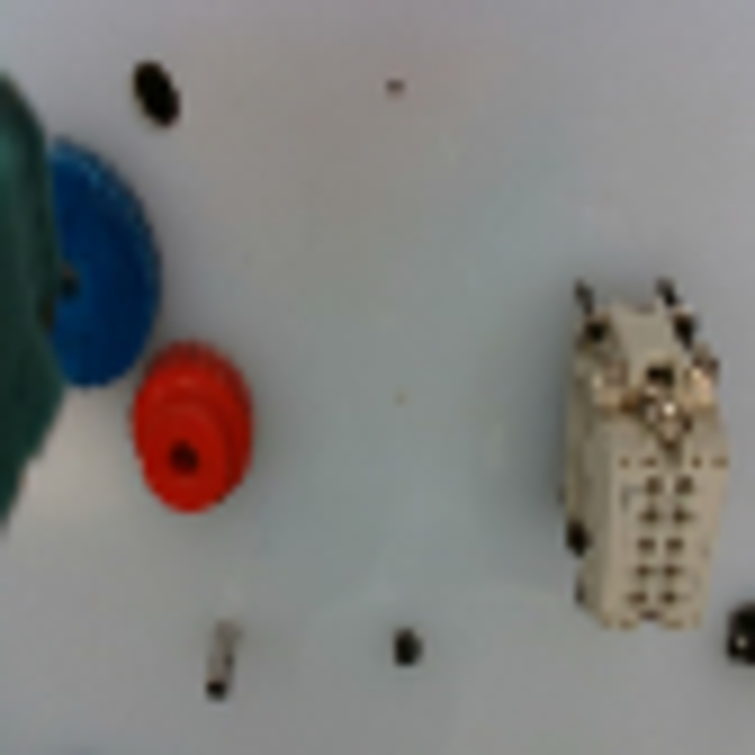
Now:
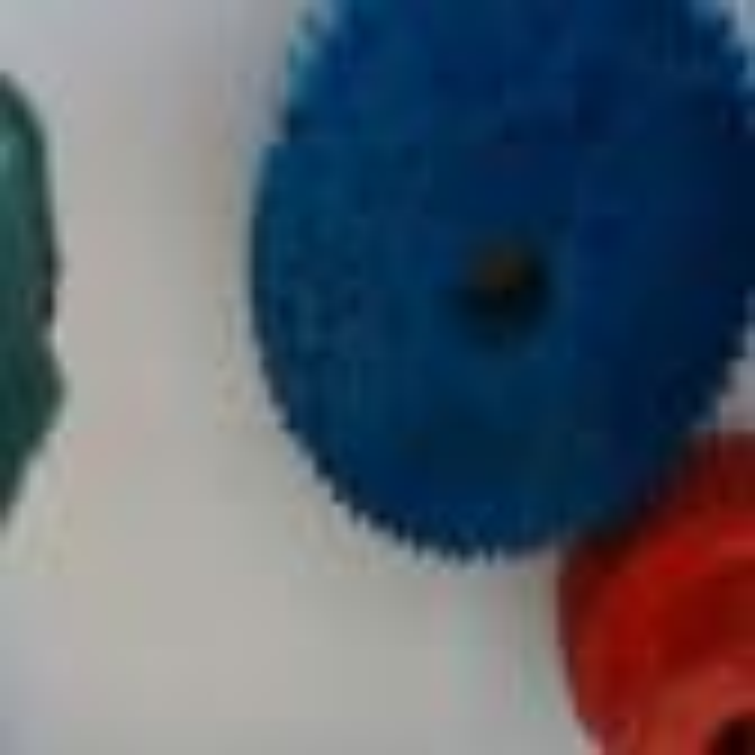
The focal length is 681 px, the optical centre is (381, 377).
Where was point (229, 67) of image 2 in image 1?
out of view
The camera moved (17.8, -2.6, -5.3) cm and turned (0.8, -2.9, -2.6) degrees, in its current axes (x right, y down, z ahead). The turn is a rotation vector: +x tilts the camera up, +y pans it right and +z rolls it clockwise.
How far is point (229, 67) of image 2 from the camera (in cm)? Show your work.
Same point in image 1: out of view, so can't triangulate
Depth by eye ≈ 23.2 cm
